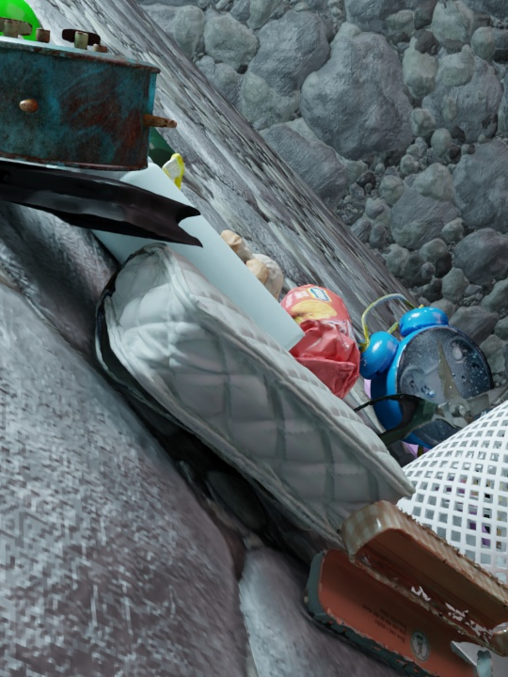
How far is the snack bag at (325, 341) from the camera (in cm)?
77.2
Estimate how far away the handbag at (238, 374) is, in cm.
49.8
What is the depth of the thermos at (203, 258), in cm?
60.2
